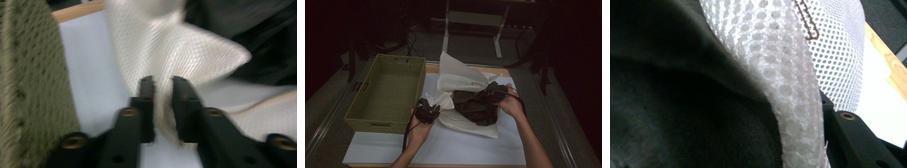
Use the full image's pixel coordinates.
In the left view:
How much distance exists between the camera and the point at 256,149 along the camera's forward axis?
4.8 cm

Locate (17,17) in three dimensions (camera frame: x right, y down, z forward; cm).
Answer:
(-13.2, -6.7, 15.1)

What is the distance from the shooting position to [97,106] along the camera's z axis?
22.0 centimetres

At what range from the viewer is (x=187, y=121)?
7.5cm

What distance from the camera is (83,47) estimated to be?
0.285 m

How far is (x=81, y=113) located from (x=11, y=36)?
12.2 centimetres

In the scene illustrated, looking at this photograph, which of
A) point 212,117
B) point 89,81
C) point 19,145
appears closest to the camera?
point 212,117

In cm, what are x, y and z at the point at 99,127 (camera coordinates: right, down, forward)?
(-6.7, 5.9, 20.4)

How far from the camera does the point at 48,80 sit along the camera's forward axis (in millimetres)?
166

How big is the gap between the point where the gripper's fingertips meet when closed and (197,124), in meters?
0.046

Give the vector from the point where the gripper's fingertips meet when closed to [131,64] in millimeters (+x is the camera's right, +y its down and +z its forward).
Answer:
(-26, -20, 32)

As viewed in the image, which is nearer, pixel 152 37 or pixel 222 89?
pixel 152 37

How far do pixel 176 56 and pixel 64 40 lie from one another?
26.4 centimetres

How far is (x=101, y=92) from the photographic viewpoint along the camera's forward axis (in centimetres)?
23.3

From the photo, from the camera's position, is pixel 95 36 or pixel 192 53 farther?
pixel 95 36

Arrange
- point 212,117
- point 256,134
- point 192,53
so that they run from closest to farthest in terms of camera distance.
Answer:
point 212,117 → point 192,53 → point 256,134

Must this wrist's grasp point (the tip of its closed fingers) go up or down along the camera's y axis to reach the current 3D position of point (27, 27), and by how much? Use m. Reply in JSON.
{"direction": "up", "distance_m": 0.065}

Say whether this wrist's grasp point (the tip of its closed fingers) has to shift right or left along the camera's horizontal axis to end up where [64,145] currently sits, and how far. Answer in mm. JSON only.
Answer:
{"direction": "left", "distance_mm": 40}

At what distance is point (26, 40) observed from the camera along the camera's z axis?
15.2cm

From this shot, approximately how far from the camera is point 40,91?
0.140 m

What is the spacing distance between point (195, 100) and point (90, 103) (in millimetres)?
183

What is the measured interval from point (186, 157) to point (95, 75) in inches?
7.07

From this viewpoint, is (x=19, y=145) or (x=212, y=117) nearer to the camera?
(x=212, y=117)

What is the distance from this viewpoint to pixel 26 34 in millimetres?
157

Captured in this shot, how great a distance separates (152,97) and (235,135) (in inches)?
1.68

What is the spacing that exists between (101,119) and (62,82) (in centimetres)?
7.4

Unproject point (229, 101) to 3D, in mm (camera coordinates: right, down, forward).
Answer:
(109, 23, 204)
